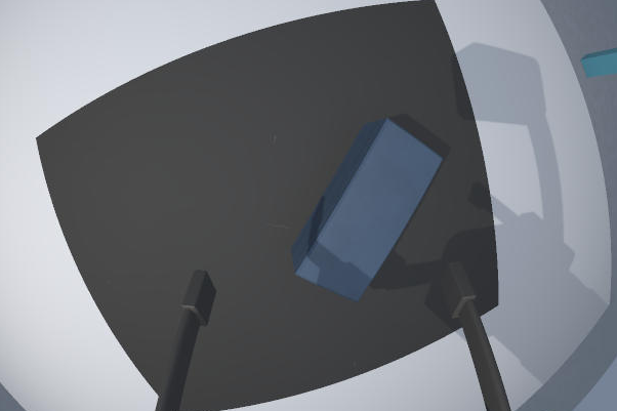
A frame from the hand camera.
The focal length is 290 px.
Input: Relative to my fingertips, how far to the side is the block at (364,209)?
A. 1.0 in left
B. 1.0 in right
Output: B
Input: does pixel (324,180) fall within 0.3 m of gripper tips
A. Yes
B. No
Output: A
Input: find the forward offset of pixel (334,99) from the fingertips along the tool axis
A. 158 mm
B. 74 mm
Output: A
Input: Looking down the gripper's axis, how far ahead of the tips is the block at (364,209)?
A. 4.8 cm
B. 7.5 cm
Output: B
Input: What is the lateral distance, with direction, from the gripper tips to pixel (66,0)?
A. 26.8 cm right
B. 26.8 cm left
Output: B
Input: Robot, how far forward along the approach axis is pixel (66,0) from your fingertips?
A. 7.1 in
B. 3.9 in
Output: A
